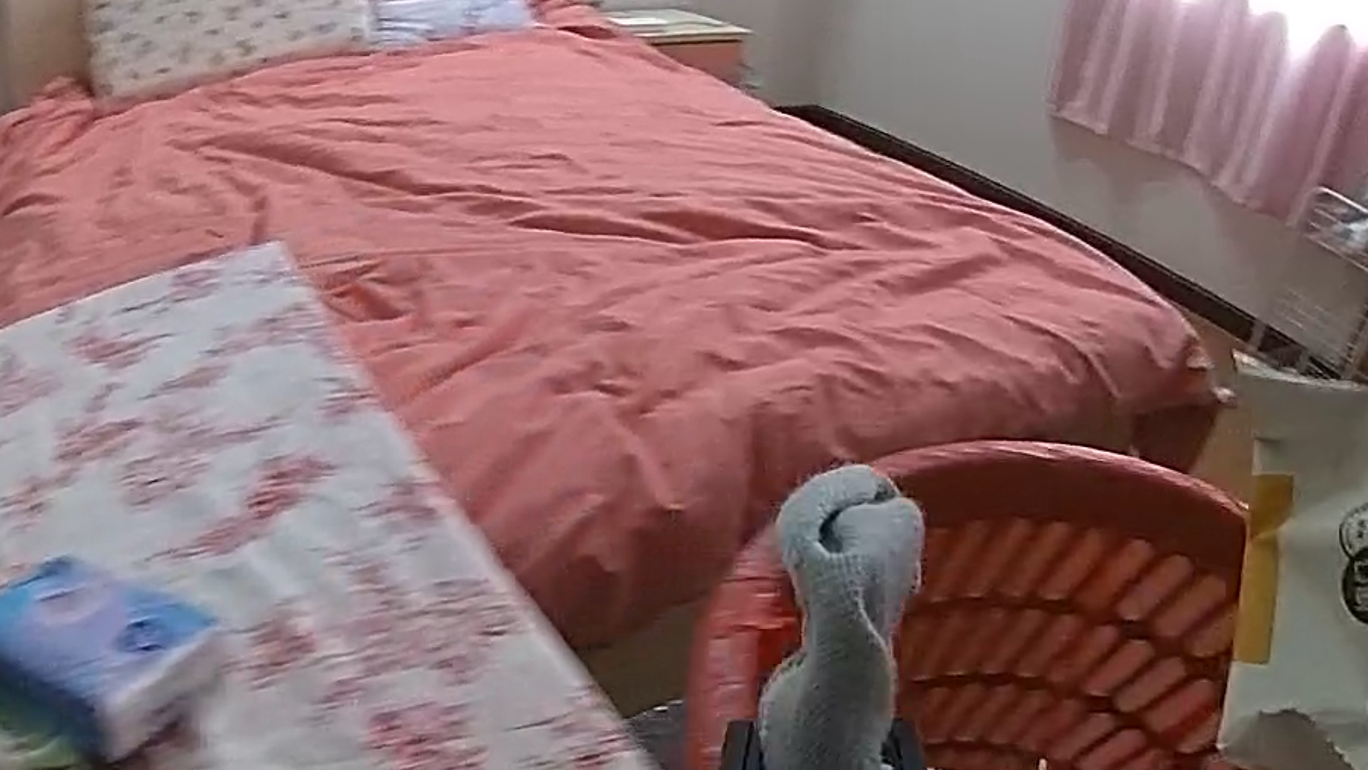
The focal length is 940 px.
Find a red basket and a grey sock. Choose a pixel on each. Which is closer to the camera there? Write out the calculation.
Red basket: at (1074, 654), depth ≈ 43.3 cm
Grey sock: at (840, 623), depth ≈ 10.4 cm
Comparison: 10.4 < 43.3
Closer to the camera: grey sock
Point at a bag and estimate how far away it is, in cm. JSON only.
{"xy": [1347, 623], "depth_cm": 18.0}
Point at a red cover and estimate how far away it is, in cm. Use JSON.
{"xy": [559, 244], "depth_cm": 105.4}
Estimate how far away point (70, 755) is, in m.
0.172
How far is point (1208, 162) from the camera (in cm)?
219.9
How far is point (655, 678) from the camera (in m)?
0.775
